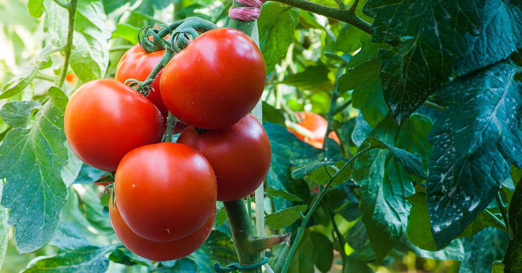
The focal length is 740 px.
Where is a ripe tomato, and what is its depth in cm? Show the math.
Pixel: (214, 79)
Edge pixels: (171, 111), (256, 47)
Size in the image = √((256 − 171)² + (111 − 47)²) = 106 px
Physical size ≈ 7.1 cm
Distance = focal length × physical size / size in the image = 740 × 7.1 / 106 = 49.6 cm
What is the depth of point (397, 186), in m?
0.698
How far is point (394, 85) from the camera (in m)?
0.496
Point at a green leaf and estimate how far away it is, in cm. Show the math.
Pixel: (389, 181)
Edge pixels: (377, 258), (412, 114)
Size in the image = √((412 − 377)² + (258 − 114)²) = 148 px
Physical size ≈ 13.9 cm
Distance = focal length × physical size / size in the image = 740 × 13.9 / 148 = 69.5 cm
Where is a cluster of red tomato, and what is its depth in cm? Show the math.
Pixel: (186, 165)
Edge pixels: (125, 244), (229, 28)
Size in the image = √((229 − 125)² + (244 − 28)²) = 240 px
Physical size ≈ 16.1 cm
Distance = focal length × physical size / size in the image = 740 × 16.1 / 240 = 49.6 cm
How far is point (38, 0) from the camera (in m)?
0.749
